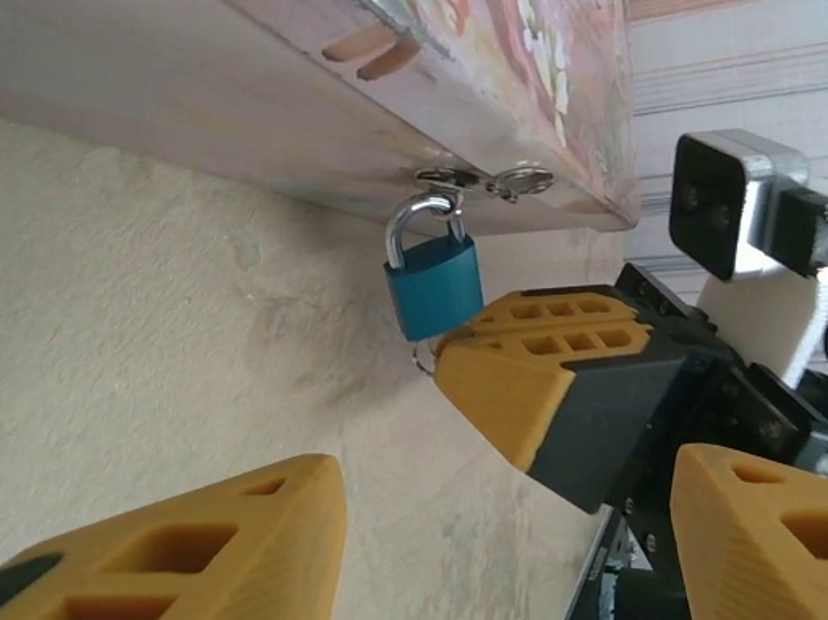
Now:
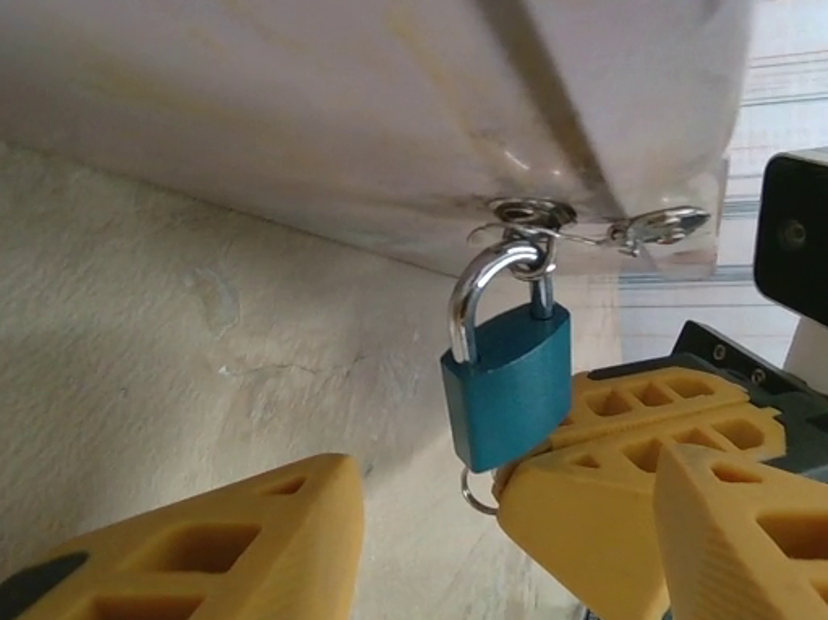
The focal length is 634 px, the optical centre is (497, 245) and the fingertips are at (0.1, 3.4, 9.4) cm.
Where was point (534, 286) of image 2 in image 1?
[448, 224]
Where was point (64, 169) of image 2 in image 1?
[150, 163]
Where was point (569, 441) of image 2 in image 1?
[487, 331]
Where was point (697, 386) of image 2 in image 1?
[600, 306]
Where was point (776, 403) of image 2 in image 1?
[654, 322]
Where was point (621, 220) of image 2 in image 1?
[490, 178]
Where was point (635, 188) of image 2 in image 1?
[474, 156]
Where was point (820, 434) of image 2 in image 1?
[672, 343]
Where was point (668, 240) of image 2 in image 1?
[535, 191]
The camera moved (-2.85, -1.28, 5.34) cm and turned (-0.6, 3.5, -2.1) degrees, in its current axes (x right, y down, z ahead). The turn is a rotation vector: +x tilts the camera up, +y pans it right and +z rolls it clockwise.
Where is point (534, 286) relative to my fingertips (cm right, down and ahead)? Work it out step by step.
Same point in image 1: (448, 224)
Lens distortion: small
With the camera's turn undone = (448, 224) rotated by (0.6, -3.5, 2.1) degrees = (410, 215)
Shift in x = 410 − 534 = -124 px
Pixels from centre = 410 − 497 = -87 px
Depth = (focal length × move right − pixels from centre × move ahead) / shift = (634 × (-2.85) − (-87) × 5.34) / (-124) = (-1806.9 − (-464.58)) / (-124) = -1342.32 / (-124) = 10.8 cm
Right of the camera = (x − centre x) × depth / focal length = (534 − 497) × 10.8 / 634 = 0.6 cm
Down from the camera = (y − centre y) × depth / focal length = (286 − 245) × 10.8 / 634 = 0.7 cm
Offset = (right, down, depth) − fingertips = (0.6, 0.7, 10.8) − (0.1, 3.4, 9.4) = (0.5, -2.7, 1.4) cm
Between the fingers? no
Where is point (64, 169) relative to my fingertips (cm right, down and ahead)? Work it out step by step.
Same point in image 1: (150, 163)
Lens distortion: small
With the camera's turn undone = (150, 163) rotated by (0.6, -3.5, 2.1) degrees = (101, 139)
Shift in x = 101 − 64 = 37 px
Pixels from centre = 101 − 497 = -396 px
Depth = (focal length × move right − pixels from centre × move ahead) / shift = (634 × (-2.85) − (-396) × 5.34) / 37 = (-1806.9 − (-2114.64)) / 37 = 307.74 / 37 = 8.3 cm
Right of the camera = (x − centre x) × depth / focal length = (64 − 497) × 8.3 / 634 = -5.7 cm
Down from the camera = (y − centre y) × depth / focal length = (169 − 245) × 8.3 / 634 = -1.0 cm
Offset = (right, down, depth) − fingertips = (-5.7, -1.0, 8.3) − (0.1, 3.4, 9.4) = (-5.8, -4.4, -1.1) cm
Between the fingers? no
